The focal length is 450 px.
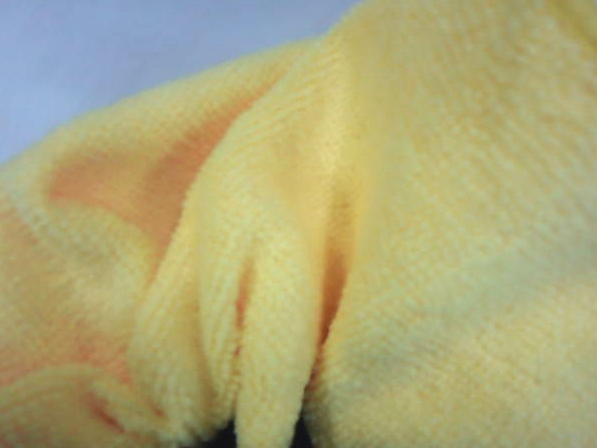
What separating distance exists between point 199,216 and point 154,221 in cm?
2.1

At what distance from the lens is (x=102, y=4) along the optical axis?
12.5 centimetres

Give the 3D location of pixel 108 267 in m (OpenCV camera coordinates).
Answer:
(-0.045, 0.010, 0.108)

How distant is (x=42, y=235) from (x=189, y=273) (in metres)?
0.041

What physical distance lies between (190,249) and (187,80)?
49mm

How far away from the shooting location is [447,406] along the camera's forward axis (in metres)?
0.088

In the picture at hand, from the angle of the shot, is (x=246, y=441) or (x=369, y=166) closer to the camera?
(x=246, y=441)

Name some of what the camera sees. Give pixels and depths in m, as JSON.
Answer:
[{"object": "rag", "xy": [366, 248], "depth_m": 0.097}]

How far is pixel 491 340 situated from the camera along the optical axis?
90 millimetres

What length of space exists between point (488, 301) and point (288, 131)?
2.26 inches

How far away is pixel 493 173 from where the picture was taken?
0.094 m

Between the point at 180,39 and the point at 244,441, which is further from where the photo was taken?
the point at 180,39

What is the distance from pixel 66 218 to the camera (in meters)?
0.110

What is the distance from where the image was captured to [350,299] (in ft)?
0.306

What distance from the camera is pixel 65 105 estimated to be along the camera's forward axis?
120mm

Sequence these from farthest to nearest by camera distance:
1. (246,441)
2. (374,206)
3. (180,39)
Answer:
(180,39) > (374,206) > (246,441)

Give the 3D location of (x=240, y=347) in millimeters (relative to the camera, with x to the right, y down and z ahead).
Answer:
(-11, 24, 88)

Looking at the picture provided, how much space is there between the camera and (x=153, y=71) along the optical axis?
0.122 metres
